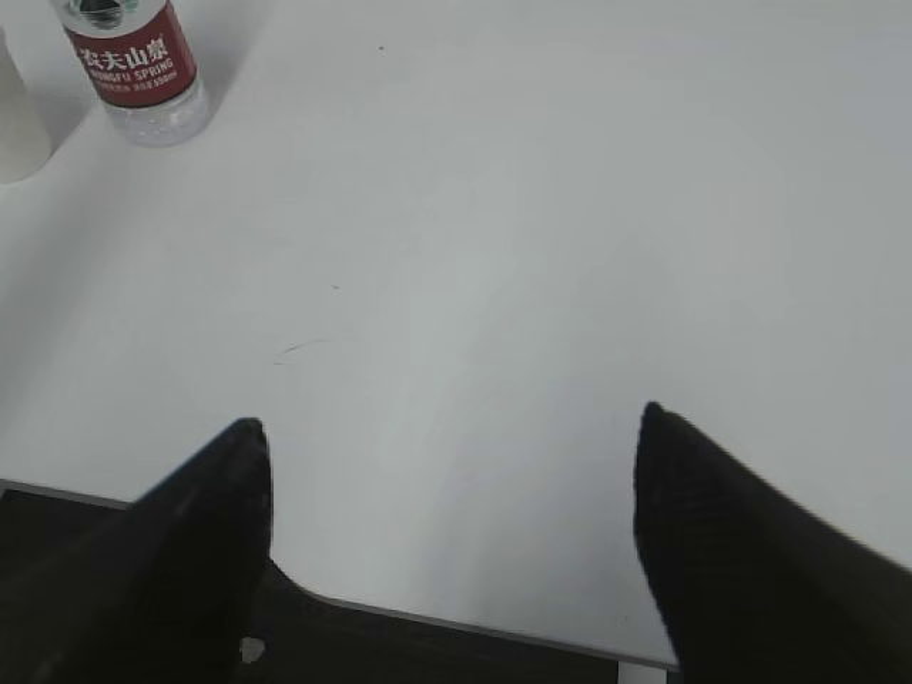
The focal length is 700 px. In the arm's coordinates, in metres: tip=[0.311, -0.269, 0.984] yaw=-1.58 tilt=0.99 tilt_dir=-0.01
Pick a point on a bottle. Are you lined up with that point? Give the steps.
Bottle: at (136, 64)
Where the gripper would land, going straight down: (445, 657)
Gap right in the image ≈ -0.180 m
Gap up in the image ≈ 0.309 m
Image right, in the arm's axes = (cos(yaw), sin(yaw)) = (cos(-1.58), sin(-1.58)) = (-0.009, -1.000)
Image up, in the arm's axes = (-sin(yaw), cos(yaw)) = (1.000, -0.009)
Move = gap right · image right + gap up · image up = -0.180 · (-0.009, -1.000) + 0.309 · (1.000, -0.009) = (0.311, 0.177) m
Goal = tip + move = (0.311, -0.269) + (0.311, 0.177) = (0.622, -0.092) m
Length of the move = √(0.311² + 0.177²) = 0.358 m
Lined up (within 0.02 m)? 0.358 ≥ 0.02, so no
